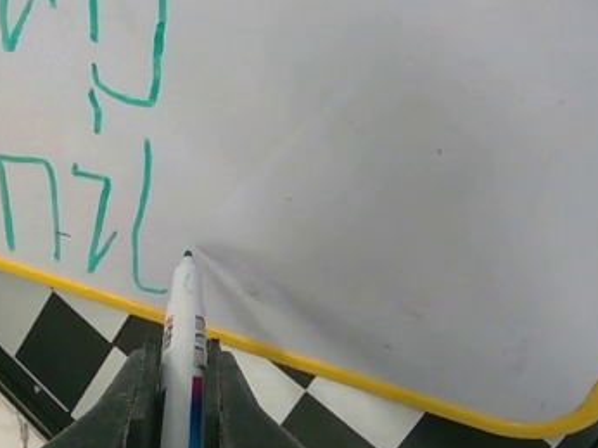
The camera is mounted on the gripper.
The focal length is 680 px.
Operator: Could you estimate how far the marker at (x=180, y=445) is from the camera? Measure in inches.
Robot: 4.3 in
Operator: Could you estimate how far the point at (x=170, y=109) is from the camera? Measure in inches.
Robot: 7.2 in
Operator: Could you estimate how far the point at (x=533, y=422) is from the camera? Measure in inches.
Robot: 8.1 in
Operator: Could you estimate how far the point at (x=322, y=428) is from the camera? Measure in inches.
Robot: 9.1 in
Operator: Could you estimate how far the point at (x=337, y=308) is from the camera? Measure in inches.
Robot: 8.0 in
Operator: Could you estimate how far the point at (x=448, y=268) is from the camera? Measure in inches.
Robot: 7.2 in
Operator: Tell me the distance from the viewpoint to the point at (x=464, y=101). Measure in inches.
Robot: 6.2 in
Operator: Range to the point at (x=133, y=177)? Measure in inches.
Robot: 7.9 in
